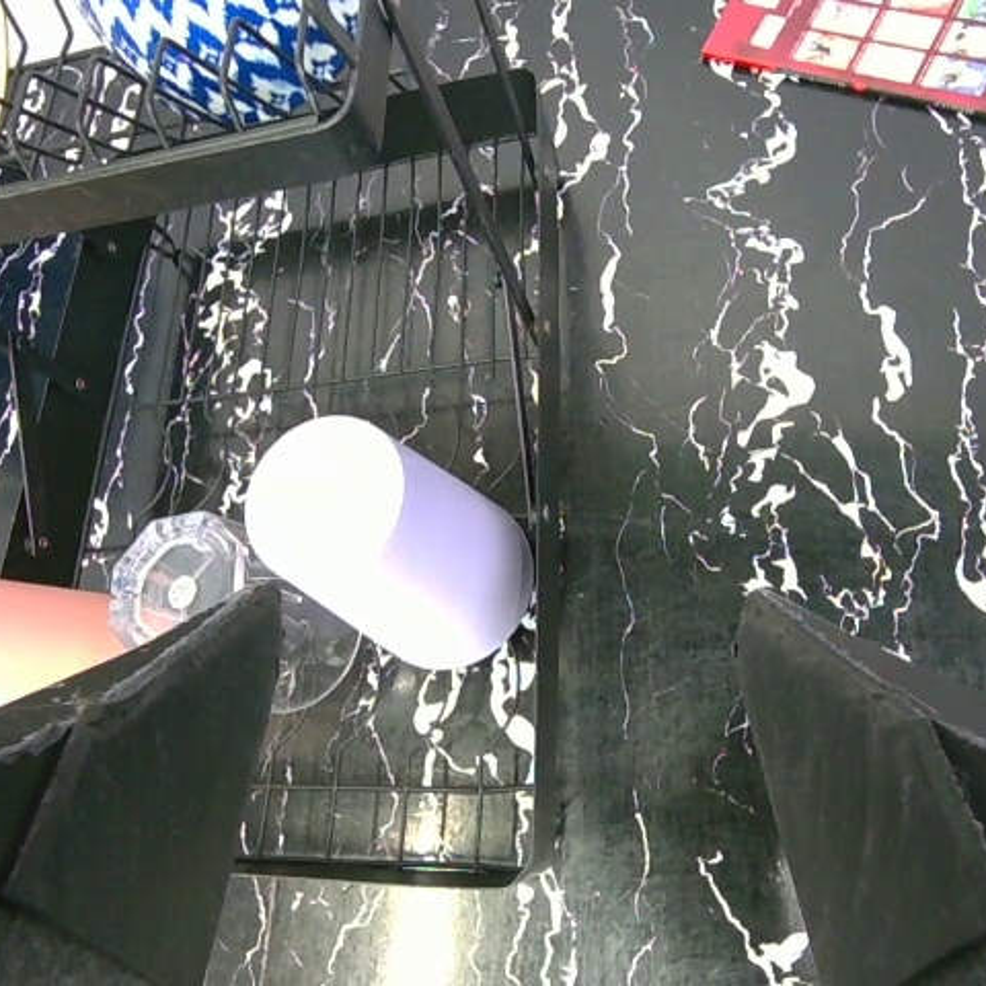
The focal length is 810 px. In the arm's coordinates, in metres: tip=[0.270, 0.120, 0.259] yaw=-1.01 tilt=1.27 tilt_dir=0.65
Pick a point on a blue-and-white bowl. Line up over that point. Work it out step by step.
Blue-and-white bowl: at (198, 83)
Spot straight below the gripper: (661, 735)
Error right in the picture: about -0.107 m
Error up in the picture: about 0.188 m
Picture right, in the arm's axes = (cos(yaw), sin(yaw)) = (cos(-1.01), sin(-1.01)) = (0.532, -0.847)
Picture up, in the arm's axes = (-sin(yaw), cos(yaw)) = (0.847, 0.532)
Move = error right * picture right + error up * picture up = -0.107 * (0.532, -0.847) + 0.188 * (0.847, 0.532) = (0.102, 0.191) m
Target = tip + move = (0.270, 0.120) + (0.102, 0.191) = (0.372, 0.311) m
Length of the move = sqrt(0.102^2 + 0.191^2) = 0.217 m
Already lined up (within 0.02 m)? 0.217 >= 0.02, so no
